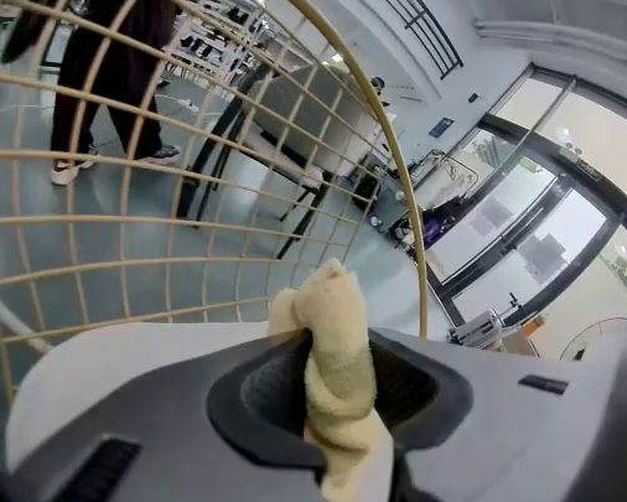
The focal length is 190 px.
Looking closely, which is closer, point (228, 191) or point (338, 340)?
point (338, 340)

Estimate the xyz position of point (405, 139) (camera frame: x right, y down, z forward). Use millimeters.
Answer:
(1855, -2289, 3122)

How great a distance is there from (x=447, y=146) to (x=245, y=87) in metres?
3.372

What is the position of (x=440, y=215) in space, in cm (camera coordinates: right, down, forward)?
(167.7, -46.3, 209.3)

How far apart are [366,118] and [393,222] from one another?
2.175m

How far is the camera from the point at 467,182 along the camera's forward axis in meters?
1.962

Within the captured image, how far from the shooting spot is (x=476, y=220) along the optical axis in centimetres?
201.8

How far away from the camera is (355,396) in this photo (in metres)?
0.084

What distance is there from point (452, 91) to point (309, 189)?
4.243m

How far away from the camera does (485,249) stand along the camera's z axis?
184.6cm

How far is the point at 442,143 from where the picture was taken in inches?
95.05

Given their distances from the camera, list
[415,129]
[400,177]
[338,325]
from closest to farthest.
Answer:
1. [338,325]
2. [400,177]
3. [415,129]

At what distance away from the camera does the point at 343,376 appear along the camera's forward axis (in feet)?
0.276

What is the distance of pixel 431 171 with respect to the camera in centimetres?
267.8

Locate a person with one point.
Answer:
[129,65]

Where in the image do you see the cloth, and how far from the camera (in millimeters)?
[335, 355], 85 millimeters

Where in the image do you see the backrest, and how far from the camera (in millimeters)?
(315, 112), 435 millimeters

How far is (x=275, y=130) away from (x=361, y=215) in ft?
7.227

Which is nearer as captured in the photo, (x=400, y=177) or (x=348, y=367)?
(x=348, y=367)

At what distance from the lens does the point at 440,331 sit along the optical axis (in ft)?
5.305
